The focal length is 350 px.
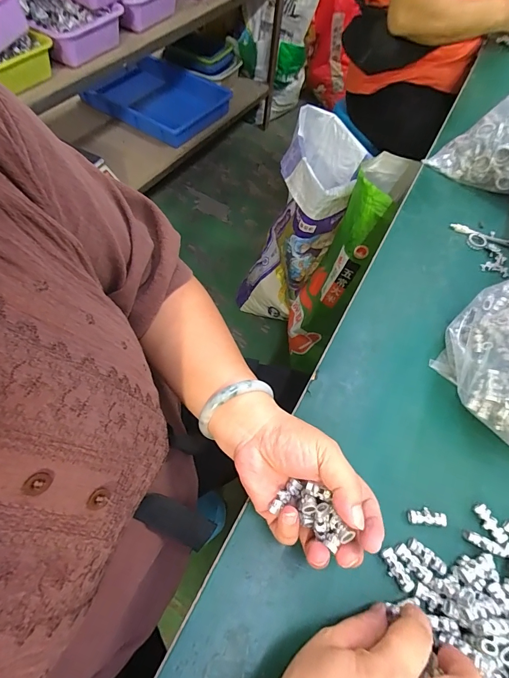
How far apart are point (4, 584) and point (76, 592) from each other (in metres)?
0.047

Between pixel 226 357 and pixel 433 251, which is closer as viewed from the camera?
pixel 226 357

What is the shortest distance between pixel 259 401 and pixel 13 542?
0.562ft

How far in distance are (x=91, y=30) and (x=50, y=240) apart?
949mm

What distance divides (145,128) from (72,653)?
148.9 cm

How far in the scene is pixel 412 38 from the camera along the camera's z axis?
735mm

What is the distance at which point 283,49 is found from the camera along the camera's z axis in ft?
4.640

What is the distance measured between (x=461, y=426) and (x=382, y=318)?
0.444ft

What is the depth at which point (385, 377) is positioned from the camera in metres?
0.362

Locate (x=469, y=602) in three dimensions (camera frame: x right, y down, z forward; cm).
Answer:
(15.4, 18.9, 25.2)

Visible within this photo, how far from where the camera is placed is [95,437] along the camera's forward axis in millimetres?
206

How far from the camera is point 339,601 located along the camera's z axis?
0.866ft

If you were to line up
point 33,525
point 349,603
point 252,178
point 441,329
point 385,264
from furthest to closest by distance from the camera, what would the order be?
point 252,178 → point 385,264 → point 441,329 → point 349,603 → point 33,525

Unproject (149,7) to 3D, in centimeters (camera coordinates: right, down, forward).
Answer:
(-27.1, -85.8, 91.0)

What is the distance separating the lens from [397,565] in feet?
0.900

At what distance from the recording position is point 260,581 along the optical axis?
265mm

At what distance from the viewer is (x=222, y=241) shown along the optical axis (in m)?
1.409

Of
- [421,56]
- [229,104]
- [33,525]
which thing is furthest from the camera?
[229,104]

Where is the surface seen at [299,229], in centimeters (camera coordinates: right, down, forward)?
(10.1, -25.0, 80.2)

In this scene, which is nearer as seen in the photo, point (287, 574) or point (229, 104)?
point (287, 574)

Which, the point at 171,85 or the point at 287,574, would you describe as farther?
the point at 171,85

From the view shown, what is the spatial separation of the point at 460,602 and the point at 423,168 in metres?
0.539

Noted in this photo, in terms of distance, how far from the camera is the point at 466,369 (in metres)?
0.334
